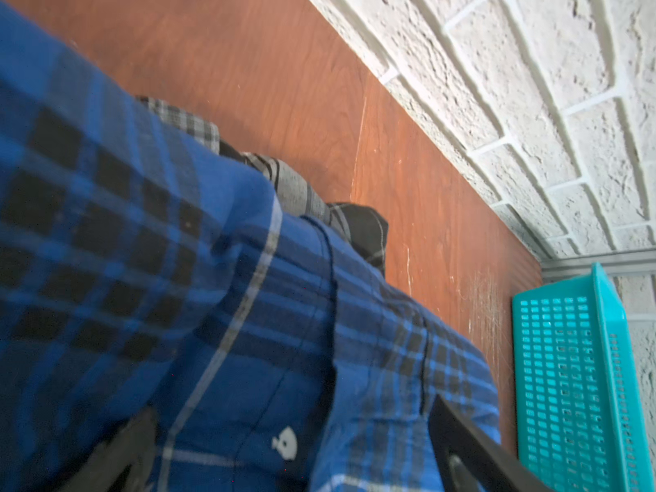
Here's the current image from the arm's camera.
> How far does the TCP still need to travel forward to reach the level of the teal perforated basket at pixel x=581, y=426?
14.5 centimeters.
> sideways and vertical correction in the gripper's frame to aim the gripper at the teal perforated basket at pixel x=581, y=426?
34.9 centimeters right; 23.5 centimeters down.
